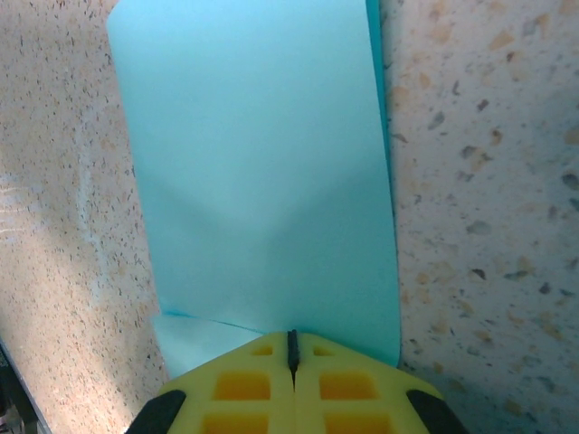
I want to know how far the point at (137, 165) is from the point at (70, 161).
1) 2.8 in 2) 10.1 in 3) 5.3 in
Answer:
1)
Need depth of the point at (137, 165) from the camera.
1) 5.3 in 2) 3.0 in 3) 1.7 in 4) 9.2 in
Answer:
1)
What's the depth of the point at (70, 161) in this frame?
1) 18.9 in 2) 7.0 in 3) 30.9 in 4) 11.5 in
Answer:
2)
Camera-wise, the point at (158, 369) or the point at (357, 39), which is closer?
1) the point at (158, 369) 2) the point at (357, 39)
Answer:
2)
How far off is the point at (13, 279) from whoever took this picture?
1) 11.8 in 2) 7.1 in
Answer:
1)
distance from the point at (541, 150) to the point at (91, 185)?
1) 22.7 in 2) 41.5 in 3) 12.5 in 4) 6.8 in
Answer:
4)
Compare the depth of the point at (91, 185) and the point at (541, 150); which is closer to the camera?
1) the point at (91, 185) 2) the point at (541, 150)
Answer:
2)
